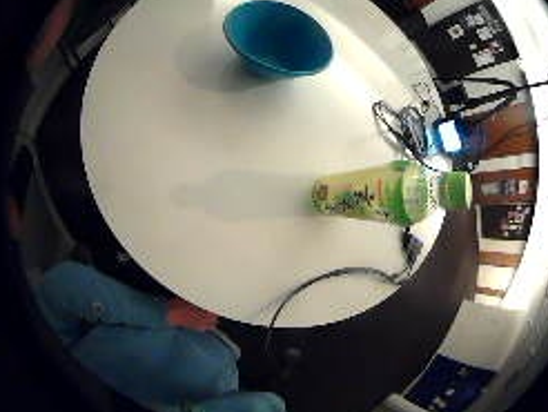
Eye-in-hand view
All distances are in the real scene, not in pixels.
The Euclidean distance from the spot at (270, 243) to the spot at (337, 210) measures 11.0 centimetres.
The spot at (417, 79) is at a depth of 41.6 centimetres.
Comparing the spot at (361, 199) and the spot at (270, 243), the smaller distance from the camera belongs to the spot at (361, 199).
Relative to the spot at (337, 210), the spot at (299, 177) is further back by 4.8 centimetres.
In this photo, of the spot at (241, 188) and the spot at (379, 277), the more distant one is the spot at (379, 277).
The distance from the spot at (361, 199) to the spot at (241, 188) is 15.7 centimetres.
